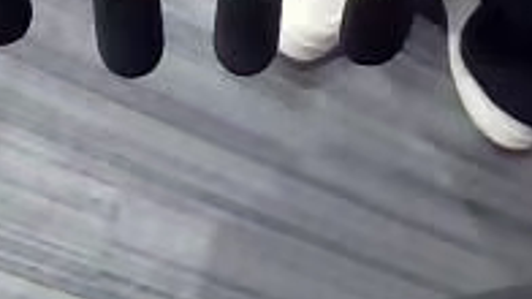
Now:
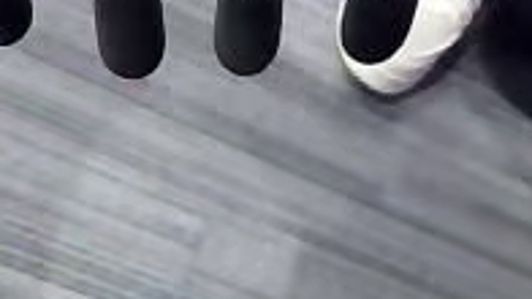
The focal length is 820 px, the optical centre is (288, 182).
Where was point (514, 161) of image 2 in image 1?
[427, 126]
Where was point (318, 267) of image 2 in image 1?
[237, 236]
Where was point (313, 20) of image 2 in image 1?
out of view
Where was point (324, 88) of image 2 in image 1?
hidden
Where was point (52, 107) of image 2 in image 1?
out of view
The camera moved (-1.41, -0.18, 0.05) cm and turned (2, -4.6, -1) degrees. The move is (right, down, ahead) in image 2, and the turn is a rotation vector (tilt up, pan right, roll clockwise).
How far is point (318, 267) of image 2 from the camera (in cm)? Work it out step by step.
In image 1: (237, 236)
Lens distortion: small
Without the rotation = (237, 236) rotated by (-2, 4.6, 1) degrees = (302, 264)
Disparity in x = 302 - 318 = -16 px
Pixels from centre = 302 - 288 = 14 px
Depth = (focal length × move right - pixels from centre × move ahead) / disparity = (820 × (-1.41) - 14 × 0.05) / (-16) = (-1156.2 - 0.7) / (-16) = -1156.9 / (-16) = 72.3 cm
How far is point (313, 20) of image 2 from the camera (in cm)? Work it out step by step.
In image 1: out of view, so can't triangulate
Depth ≈ 79.8 cm
